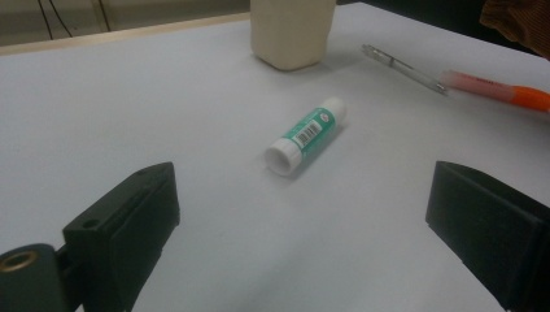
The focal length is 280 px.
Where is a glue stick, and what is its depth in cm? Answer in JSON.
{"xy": [298, 143], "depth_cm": 20.9}
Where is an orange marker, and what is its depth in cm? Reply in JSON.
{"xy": [526, 96], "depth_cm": 32.8}
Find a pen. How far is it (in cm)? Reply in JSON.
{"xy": [375, 53], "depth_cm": 40.0}
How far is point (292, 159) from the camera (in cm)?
20.2
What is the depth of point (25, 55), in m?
0.326
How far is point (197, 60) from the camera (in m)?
0.353
